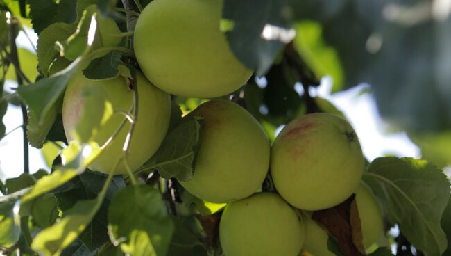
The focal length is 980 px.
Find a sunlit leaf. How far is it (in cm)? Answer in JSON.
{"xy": [177, 151], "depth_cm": 64.3}
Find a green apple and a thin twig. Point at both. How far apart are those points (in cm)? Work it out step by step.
Green apple: pixel (123, 103), depth ≈ 60.4 cm
Thin twig: pixel (20, 83), depth ≈ 81.7 cm
Offset across the image ≈ 11.1 cm
Depth offset = 81.7 - 60.4 = 21.3 cm
Distance = √(offset across the image² + depth offset²) = √(11.1² + 21.3²) = 24.0 cm
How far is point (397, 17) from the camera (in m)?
0.46
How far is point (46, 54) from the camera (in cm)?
63.0
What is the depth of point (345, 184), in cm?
67.1
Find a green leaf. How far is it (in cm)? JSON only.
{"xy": [89, 192], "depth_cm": 67.2}
